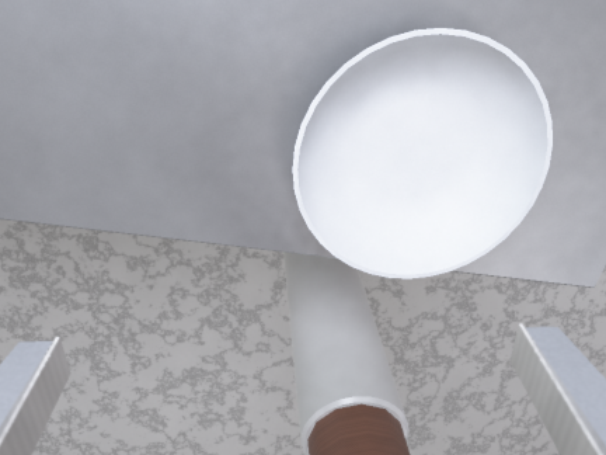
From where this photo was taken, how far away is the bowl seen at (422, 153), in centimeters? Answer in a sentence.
It's roughly 34.1 cm from the lens.
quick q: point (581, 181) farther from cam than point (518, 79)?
Yes
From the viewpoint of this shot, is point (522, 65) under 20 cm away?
No
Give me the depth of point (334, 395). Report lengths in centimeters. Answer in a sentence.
I'd estimate 42.1 cm.
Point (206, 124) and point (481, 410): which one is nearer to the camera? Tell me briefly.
Closer: point (206, 124)
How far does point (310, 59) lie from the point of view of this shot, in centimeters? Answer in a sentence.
I'd say 31.3 cm.
